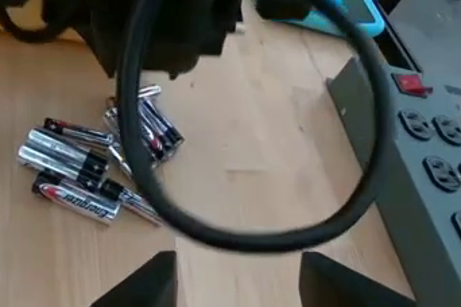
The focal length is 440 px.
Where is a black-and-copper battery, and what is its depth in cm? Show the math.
Position in the image: (89, 162)
Opposite edges: (29, 135), (107, 170)
Span in the image = √((107 − 29)² + (170 − 135)²) = 85 px
Real span ≈ 5.0 cm
Distance from the camera = focal length × real span ÷ span in the image = 440 × 5.0 ÷ 85 = 25.9 cm
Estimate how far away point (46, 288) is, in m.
0.220
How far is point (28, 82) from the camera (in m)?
0.291
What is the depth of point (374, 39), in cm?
51.5
